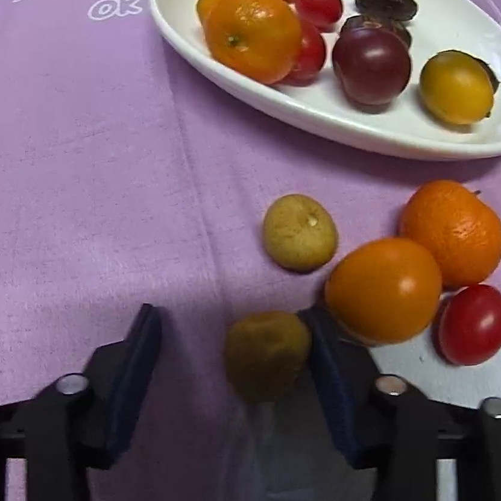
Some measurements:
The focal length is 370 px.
The vertical direction in the picture that takes the white plate at column 448, row 21 to the brownish-green round fruit at column 267, row 348 is down.
The answer for where the brownish-green round fruit at column 267, row 348 is vertically in the image relative to the yellow fruit at column 301, row 236 is down.
Taking the white plate at column 448, row 21 as reference, the yellow fruit at column 301, row 236 appears on the left side in the photo.
the white plate at column 448, row 21 is the destination; in depth from the camera, the yellow fruit at column 301, row 236 goes farther
Since the brownish-green round fruit at column 267, row 348 won't move, the white plate at column 448, row 21 must go to the left in the image to meet it.
